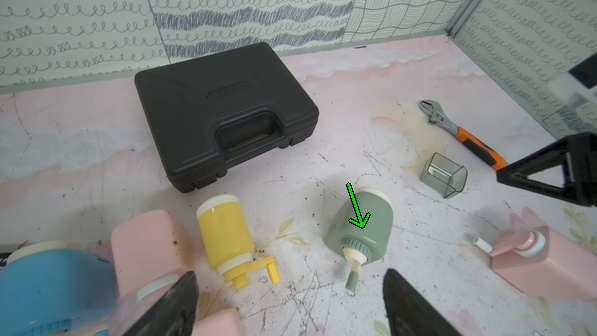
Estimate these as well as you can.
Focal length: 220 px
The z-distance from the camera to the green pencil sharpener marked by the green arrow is 9.5 inches.
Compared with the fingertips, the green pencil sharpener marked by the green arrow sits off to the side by 3.0 inches to the right.
